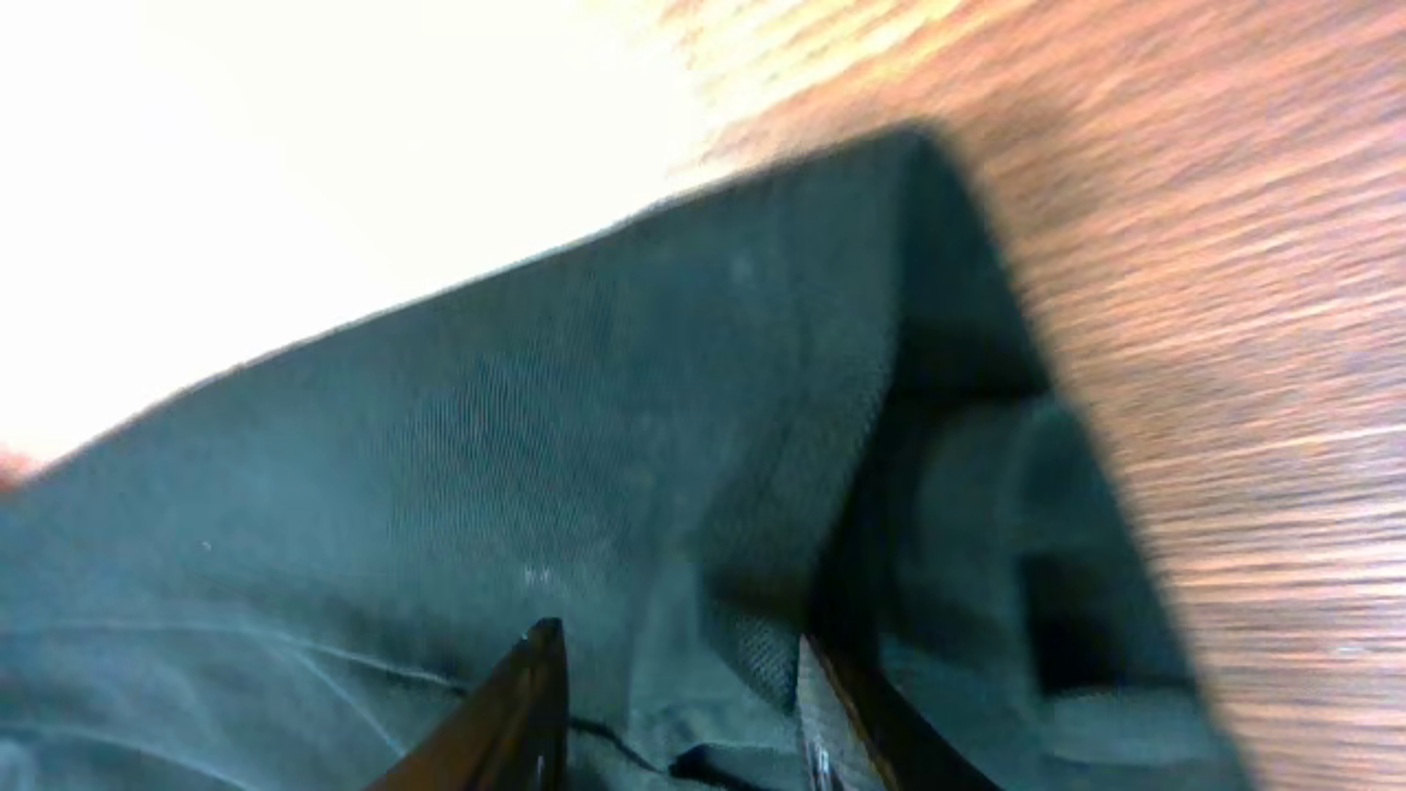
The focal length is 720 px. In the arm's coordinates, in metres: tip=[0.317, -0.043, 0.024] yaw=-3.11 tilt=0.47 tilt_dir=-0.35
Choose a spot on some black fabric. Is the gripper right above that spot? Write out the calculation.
Black fabric: at (710, 440)
Where the gripper would land: (757, 576)
Offset right in the image ≈ -0.012 m
Offset up in the image ≈ 0.018 m
Image right, in the arm's axes = (cos(yaw), sin(yaw)) = (cos(-3.11), sin(-3.11)) = (-1.000, -0.032)
Image up, in the arm's axes = (-sin(yaw), cos(yaw)) = (0.032, -1.000)
Move = offset right * image right + offset up * image up = -0.012 * (-1.000, -0.032) + 0.018 * (0.032, -1.000) = (0.013, -0.018) m
Goal = tip + move = (0.317, -0.043) + (0.013, -0.018) = (0.330, -0.061) m
Distance to move = sqrt(0.013^2 + (-0.018)^2) = 0.022 m
Lined up (within 0.02 m)? 0.022 >= 0.02, so no
